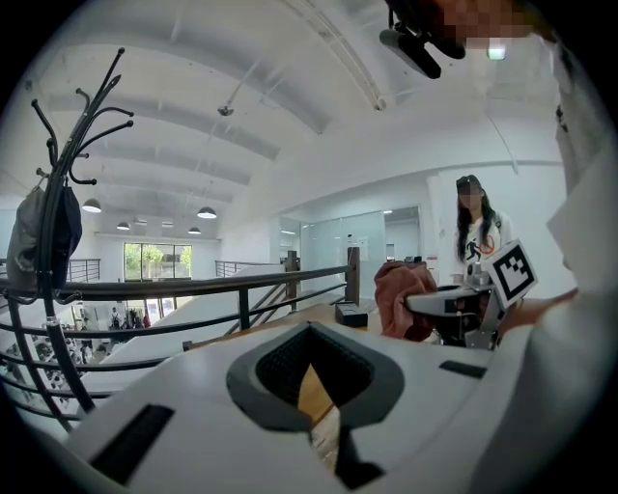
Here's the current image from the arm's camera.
more distant of the spot at pixel [227, 151] / the spot at pixel [353, 359] = spot at pixel [227, 151]
the spot at pixel [272, 139] depth (from camera) (m) = 2.8
estimated depth of the spot at pixel [351, 252] (m) = 2.1
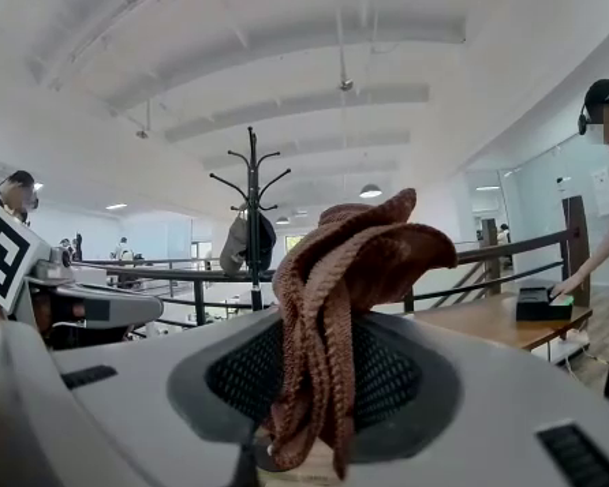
more distant of the spot at pixel [447, 311] / the spot at pixel [434, 36] = spot at pixel [434, 36]
the spot at pixel [205, 38] depth (from camera) (m) = 1.8
estimated depth of the spot at pixel [301, 23] (m) = 1.7
